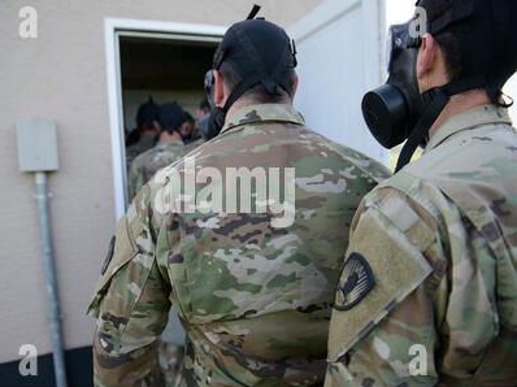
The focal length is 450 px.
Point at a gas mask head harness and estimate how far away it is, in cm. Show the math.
Location: (251, 62)
Edges: (207, 138), (276, 25)
Span in pixels = sqrt((276 - 207)**2 + (138 - 25)**2) = 132 px
Physical span ~ 29.2 cm
Distance from the camera = focal length * physical span / span in pixels = 450 * 29.2 / 132 = 99.5 cm
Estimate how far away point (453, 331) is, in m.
0.630
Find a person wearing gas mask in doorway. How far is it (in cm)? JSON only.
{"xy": [233, 244], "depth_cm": 88.0}
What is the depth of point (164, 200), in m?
0.923
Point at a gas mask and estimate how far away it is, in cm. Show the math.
Location: (396, 92)
Edges: (389, 148), (407, 22)
Span in pixels = sqrt((407 - 389)**2 + (148 - 22)**2) = 127 px
Physical span ~ 26.5 cm
Distance from the camera = focal length * physical span / span in pixels = 450 * 26.5 / 127 = 93.9 cm
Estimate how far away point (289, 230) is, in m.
0.880
